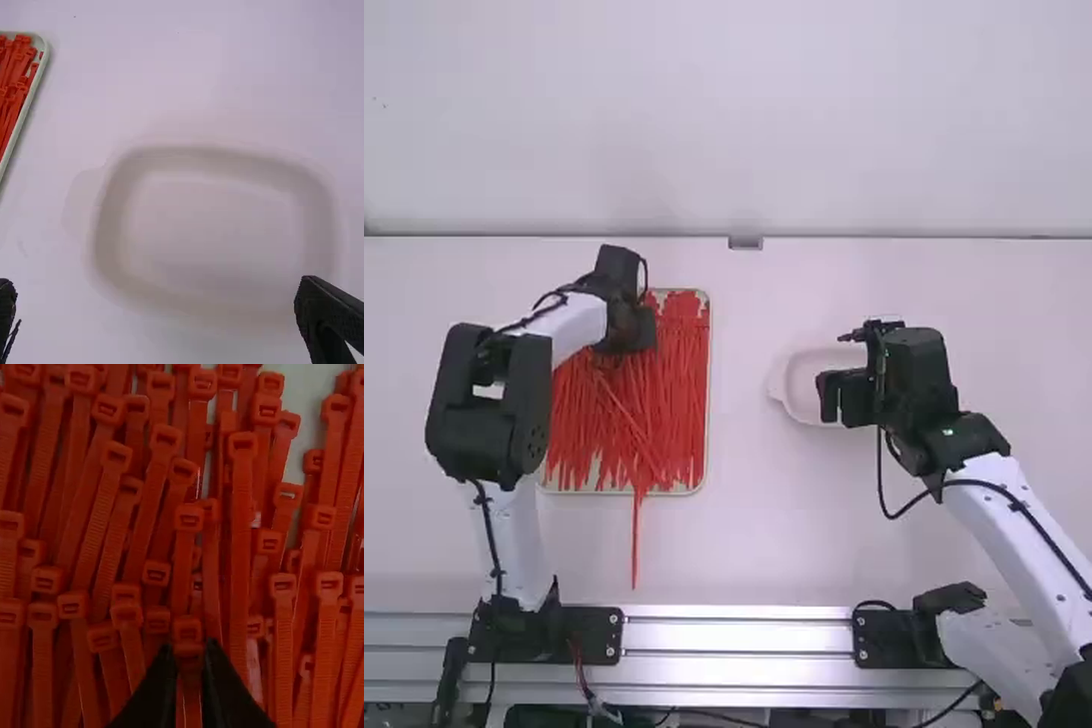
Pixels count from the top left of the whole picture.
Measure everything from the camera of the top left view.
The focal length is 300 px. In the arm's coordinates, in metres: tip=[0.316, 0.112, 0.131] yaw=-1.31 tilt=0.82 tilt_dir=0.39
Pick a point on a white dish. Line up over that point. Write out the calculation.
White dish: at (215, 155)
Where the gripper would land: (186, 295)
Error right in the image ≈ 0.031 m
Error up in the image ≈ 0.113 m
Image right, in the arm's axes = (cos(yaw), sin(yaw)) = (cos(-1.31), sin(-1.31)) = (0.258, -0.966)
Image up, in the arm's axes = (-sin(yaw), cos(yaw)) = (0.966, 0.258)
Move = error right × image right + error up × image up = 0.031 × (0.258, -0.966) + 0.113 × (0.966, 0.258) = (0.117, -0.001) m
New position = tip + move = (0.316, 0.112) + (0.117, -0.001) = (0.433, 0.111) m
Length of the move = √(0.117² + (-0.001)²) = 0.117 m
Lined up to begin with (within 0.02 m)? 0.117 ≥ 0.02, so no
